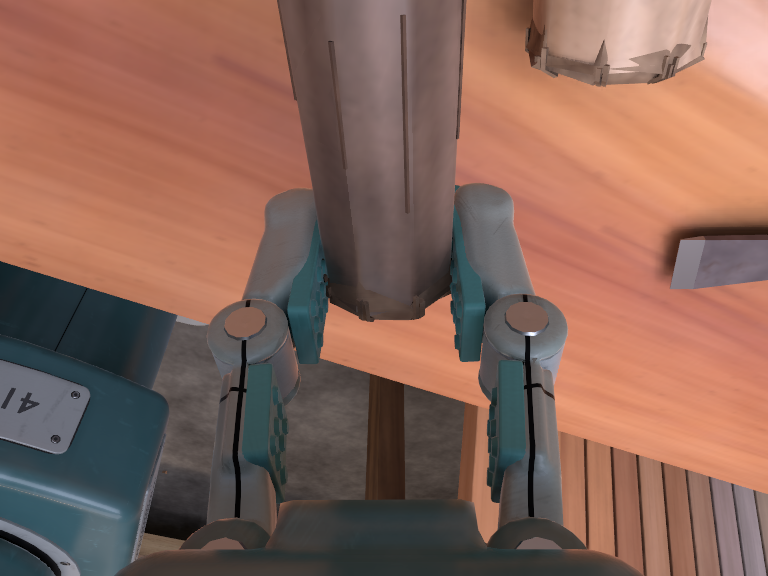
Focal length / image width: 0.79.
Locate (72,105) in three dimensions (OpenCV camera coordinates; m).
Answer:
(-0.099, -0.058, 0.192)

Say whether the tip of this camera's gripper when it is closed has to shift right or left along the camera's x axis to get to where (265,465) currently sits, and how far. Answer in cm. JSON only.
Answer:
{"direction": "left", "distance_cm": 1.7}

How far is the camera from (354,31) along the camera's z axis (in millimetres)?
77

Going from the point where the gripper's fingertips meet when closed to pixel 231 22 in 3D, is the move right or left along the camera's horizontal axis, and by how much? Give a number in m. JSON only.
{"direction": "left", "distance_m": 0.044}

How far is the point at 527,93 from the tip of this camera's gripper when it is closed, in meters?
0.096

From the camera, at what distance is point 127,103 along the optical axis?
0.629 feet

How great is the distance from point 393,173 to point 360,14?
2.3 centimetres

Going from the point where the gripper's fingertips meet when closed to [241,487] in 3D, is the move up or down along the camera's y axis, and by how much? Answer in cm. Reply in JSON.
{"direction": "down", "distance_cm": 3.4}

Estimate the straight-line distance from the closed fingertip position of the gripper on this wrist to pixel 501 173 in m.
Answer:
0.102

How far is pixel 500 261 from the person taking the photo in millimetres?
105

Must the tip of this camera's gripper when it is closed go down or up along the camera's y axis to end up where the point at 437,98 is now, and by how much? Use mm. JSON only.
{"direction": "up", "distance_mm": 20}

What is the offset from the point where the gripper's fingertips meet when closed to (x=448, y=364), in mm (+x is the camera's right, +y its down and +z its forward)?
(29, 43, 162)

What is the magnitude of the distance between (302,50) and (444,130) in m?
0.024

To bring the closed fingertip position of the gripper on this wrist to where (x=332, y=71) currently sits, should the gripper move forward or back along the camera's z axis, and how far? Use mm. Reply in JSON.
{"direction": "back", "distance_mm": 40}

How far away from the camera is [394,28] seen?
0.251 feet

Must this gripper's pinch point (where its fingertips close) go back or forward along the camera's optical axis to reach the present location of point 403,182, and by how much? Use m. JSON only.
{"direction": "back", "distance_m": 0.028}

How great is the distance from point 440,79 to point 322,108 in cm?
1.7

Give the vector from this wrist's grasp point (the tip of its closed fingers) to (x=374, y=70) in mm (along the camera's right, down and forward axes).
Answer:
(-2, -21, -40)

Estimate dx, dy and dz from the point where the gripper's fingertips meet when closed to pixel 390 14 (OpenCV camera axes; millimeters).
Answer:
(0, -27, -45)

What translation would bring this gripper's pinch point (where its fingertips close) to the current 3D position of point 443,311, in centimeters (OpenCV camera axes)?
(2.4, 1.7, 13.7)
